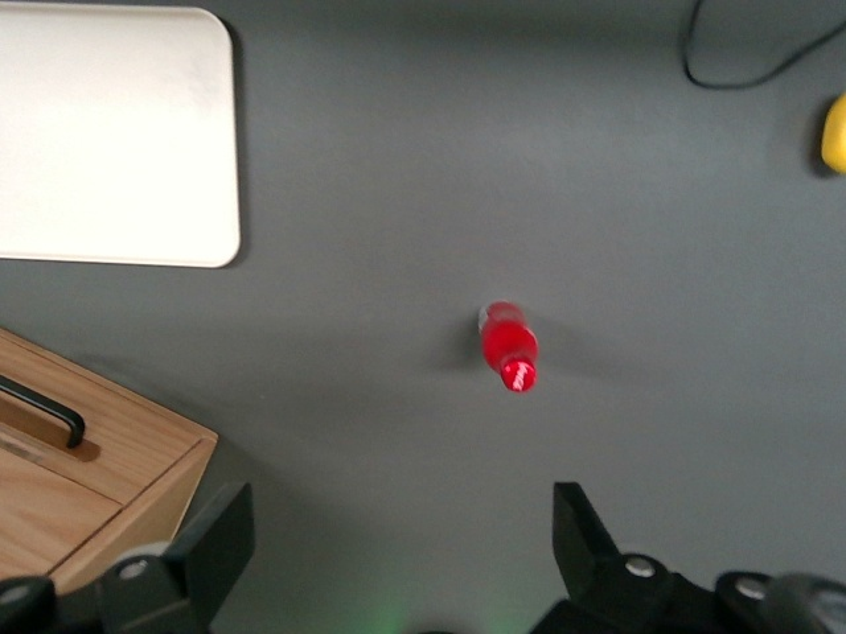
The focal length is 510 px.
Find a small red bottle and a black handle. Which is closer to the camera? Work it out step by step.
Small red bottle: at (506, 346), depth ≈ 44.9 cm
Black handle: at (53, 407), depth ≈ 49.7 cm
Depths: 44.9 < 49.7
Answer: small red bottle
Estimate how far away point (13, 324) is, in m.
0.620
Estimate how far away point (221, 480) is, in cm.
66.0
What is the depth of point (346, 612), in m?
0.700
